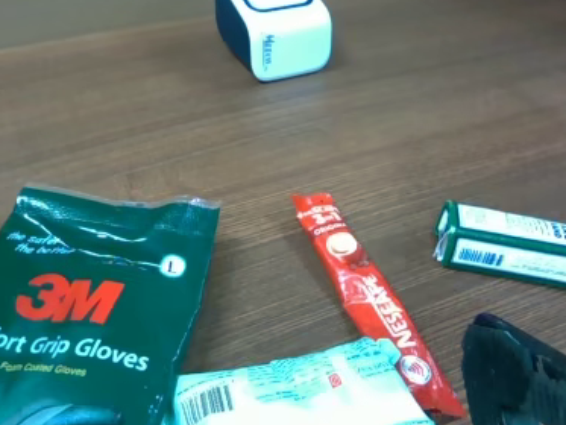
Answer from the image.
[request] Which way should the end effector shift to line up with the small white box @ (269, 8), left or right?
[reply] right
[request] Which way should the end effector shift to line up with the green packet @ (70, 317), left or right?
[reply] left
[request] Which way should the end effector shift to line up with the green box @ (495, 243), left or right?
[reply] right
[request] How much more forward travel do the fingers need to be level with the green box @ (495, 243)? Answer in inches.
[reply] 6.4 in
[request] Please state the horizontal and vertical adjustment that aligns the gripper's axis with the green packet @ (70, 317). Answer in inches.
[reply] 2.9 in left / 4.3 in down
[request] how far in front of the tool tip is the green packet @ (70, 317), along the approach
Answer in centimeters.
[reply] 12.3 cm
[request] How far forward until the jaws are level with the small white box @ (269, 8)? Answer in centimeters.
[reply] 41.6 cm
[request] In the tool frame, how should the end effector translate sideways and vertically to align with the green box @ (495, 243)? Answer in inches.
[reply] 6.4 in right / 3.5 in down
